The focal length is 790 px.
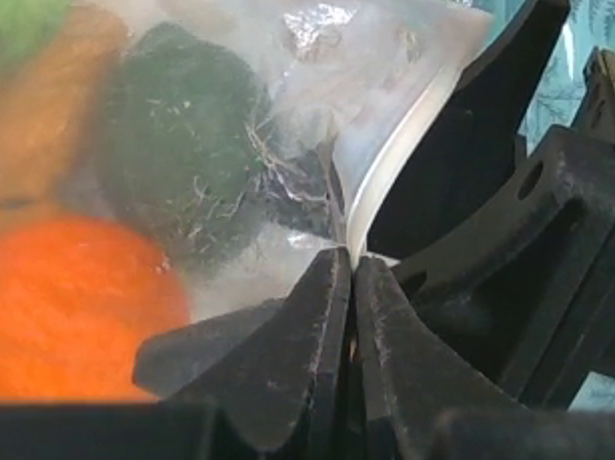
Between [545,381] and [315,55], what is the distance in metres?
0.23

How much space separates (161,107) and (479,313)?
7.74 inches

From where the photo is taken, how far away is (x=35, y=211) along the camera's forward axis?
28.8cm

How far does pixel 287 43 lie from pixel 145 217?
0.323 feet

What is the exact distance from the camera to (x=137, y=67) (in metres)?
0.31

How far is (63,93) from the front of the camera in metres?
0.30

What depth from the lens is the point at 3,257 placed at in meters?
0.27

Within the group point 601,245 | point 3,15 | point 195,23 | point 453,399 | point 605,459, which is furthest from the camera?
point 195,23

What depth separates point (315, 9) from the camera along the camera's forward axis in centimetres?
34.7

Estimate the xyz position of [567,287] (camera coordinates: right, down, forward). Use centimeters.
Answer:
(4.6, 1.0, 13.7)

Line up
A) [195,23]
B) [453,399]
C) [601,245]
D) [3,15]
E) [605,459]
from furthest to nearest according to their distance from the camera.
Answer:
1. [195,23]
2. [3,15]
3. [601,245]
4. [453,399]
5. [605,459]

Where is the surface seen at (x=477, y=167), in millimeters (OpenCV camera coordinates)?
(53, -20, 242)

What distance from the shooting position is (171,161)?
0.32 meters

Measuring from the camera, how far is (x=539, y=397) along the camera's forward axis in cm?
15.1

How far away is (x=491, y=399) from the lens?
8.0cm

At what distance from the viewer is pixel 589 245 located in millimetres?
131

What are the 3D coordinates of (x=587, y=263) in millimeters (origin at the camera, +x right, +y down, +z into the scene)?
(48, 6, 133)

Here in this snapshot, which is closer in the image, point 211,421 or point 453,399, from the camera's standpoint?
point 211,421

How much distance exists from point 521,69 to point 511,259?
100 millimetres

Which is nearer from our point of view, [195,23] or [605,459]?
[605,459]

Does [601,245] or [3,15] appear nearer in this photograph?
[601,245]

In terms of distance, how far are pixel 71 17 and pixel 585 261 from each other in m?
0.23

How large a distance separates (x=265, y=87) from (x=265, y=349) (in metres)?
0.25
